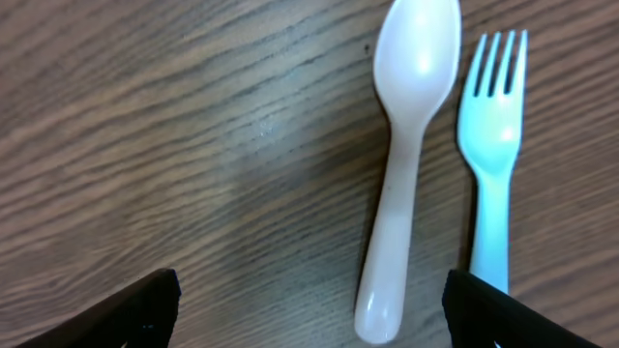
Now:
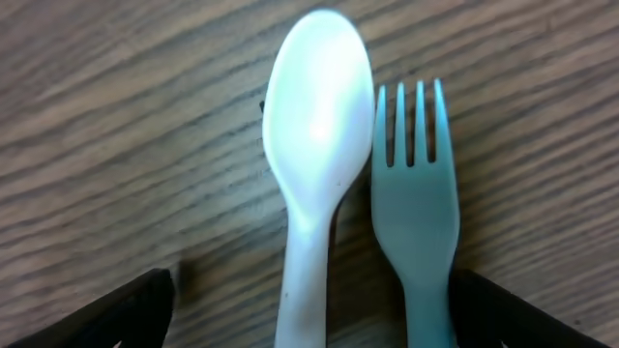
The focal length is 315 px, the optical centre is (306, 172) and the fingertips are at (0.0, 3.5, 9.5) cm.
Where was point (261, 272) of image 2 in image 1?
[359, 177]
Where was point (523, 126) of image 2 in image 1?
[563, 65]
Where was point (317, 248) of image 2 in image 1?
[414, 154]
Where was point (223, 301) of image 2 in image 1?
[331, 197]
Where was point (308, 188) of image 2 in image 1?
[410, 109]
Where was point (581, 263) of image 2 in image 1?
[590, 165]
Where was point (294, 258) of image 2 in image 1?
[396, 162]
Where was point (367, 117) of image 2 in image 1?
[457, 56]
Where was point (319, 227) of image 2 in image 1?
[416, 139]
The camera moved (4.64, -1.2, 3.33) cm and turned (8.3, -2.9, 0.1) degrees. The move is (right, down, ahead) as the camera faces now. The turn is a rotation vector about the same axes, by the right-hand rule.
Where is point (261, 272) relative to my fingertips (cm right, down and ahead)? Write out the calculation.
Same point in image 1: (359, 177)
Lens distortion: small
Corrected for the turn = (359, 177) rotated by (-8.3, 2.9, -0.1) degrees = (376, 223)
Shift in x = 376 - 261 = 115 px
Pixels from centre = 376 - 306 = 70 px
Depth = (focal length * move right - pixels from centre * move ahead) / shift = (315 * 4.64 - 70 * 3.33) / 115 = (1461.6 - 233.1) / 115 = 1228.5 / 115 = 10.7 cm
Right of the camera = (x - centre x) * depth / focal length = (261 - 306) * 10.7 / 315 = -1.5 cm
Down from the camera = (y - centre y) * depth / focal length = (272 - 172) * 10.7 / 315 = 3.4 cm
Offset = (right, down, depth) - fingertips = (-1.5, 3.4, 10.7) - (0.0, 3.5, 9.5) = (-1.5, -0.1, 1.2) cm
Between the fingers? maybe
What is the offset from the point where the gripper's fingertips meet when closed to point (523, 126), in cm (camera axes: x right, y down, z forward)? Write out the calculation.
Same point in image 1: (563, 65)
Lens distortion: small
Corrected for the turn = (563, 65) rotated by (-8.3, 2.9, -0.1) degrees = (580, 110)
Shift in x = 580 - 523 = 57 px
Pixels from centre = 580 - 306 = 274 px
Depth = (focal length * move right - pixels from centre * move ahead) / shift = (315 * 4.64 - 274 * 3.33) / 57 = (1461.6 - 912.42) / 57 = 549.18 / 57 = 9.6 cm
Right of the camera = (x - centre x) * depth / focal length = (523 - 306) * 9.6 / 315 = 6.6 cm
Down from the camera = (y - centre y) * depth / focal length = (126 - 172) * 9.6 / 315 = -1.4 cm
Offset = (right, down, depth) - fingertips = (6.6, -1.4, 9.6) - (0.0, 3.5, 9.5) = (6.6, -4.9, 0.1) cm
Between the fingers? no
